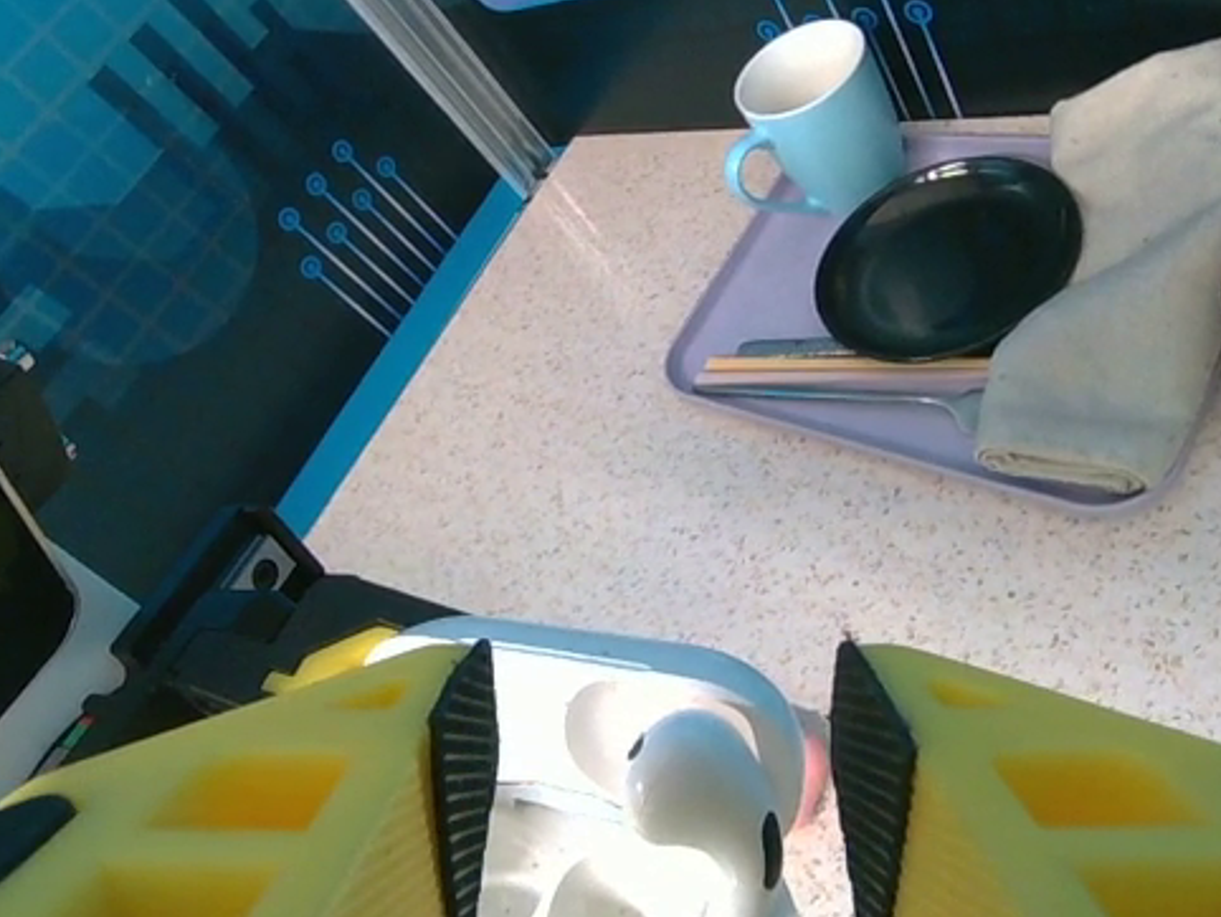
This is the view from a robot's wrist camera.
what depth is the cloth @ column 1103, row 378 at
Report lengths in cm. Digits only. 44.0
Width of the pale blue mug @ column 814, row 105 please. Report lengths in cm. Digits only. 9.7
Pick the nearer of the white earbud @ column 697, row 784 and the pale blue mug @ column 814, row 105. white earbud
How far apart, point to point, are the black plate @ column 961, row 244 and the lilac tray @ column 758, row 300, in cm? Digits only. 13.4
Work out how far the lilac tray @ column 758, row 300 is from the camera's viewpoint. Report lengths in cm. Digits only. 63.4
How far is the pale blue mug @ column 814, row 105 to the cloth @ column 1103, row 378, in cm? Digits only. 21.9
